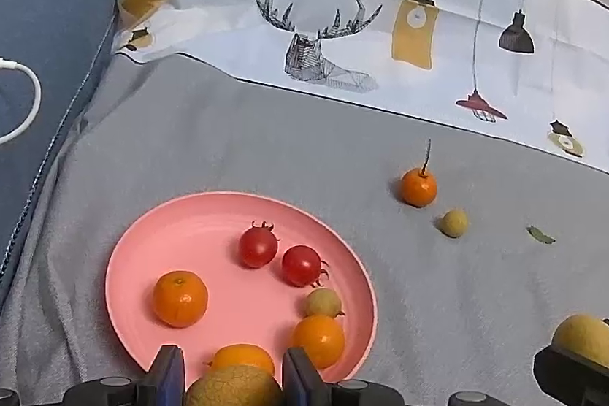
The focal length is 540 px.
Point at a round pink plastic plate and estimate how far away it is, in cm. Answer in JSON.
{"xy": [191, 231], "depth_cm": 44.5}
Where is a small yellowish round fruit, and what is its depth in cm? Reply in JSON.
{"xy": [580, 334], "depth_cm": 16.9}
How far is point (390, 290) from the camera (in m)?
0.45
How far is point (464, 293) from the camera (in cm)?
45.5
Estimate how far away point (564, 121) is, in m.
0.70
